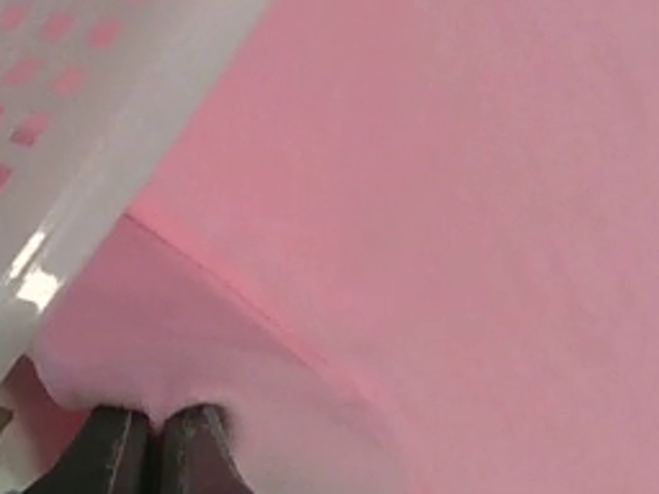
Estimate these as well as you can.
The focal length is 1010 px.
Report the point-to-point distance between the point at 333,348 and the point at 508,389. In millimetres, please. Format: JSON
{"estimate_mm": 88}

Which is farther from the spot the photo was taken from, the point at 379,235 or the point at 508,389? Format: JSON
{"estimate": "point at 508,389"}

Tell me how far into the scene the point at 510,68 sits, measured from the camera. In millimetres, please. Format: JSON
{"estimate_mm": 359}

